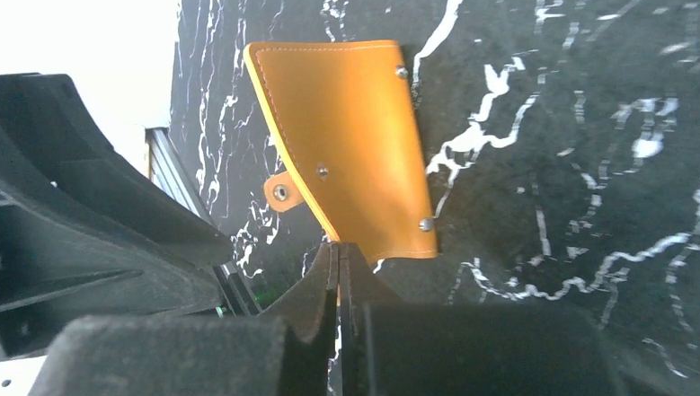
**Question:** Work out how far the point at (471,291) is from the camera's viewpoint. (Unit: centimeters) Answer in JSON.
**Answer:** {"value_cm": 17.8}

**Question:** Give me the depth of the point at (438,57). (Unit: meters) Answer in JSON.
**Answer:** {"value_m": 0.174}

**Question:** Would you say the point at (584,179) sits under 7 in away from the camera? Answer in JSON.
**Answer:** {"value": true}

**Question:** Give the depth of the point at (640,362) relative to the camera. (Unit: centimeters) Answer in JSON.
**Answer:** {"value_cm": 12.9}

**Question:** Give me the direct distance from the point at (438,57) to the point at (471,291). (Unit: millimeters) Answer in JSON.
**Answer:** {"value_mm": 106}

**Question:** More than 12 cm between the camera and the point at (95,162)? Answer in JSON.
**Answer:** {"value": true}

